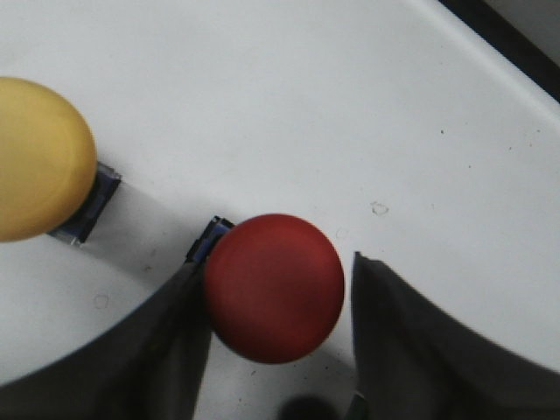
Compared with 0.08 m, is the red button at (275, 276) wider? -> No
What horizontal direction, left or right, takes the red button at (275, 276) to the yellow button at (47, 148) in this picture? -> Left
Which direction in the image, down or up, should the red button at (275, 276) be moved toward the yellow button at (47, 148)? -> Up
